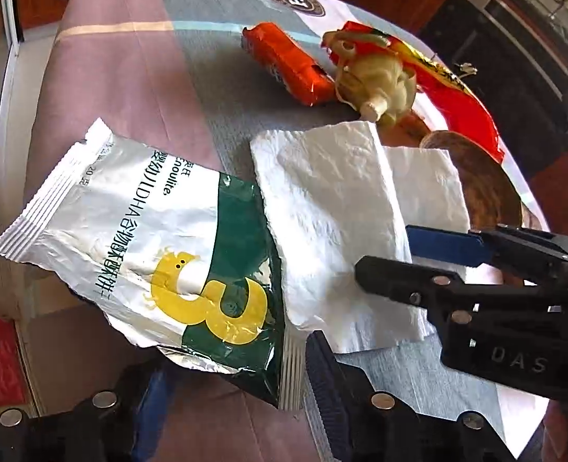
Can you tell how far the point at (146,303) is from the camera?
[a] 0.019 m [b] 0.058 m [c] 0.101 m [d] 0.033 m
c
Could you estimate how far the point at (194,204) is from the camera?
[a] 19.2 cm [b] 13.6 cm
b
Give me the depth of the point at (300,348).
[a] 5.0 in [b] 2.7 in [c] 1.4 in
a
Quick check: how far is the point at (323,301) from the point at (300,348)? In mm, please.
27 mm
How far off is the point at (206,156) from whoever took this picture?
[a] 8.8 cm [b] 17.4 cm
b
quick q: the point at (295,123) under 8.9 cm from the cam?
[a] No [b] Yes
a
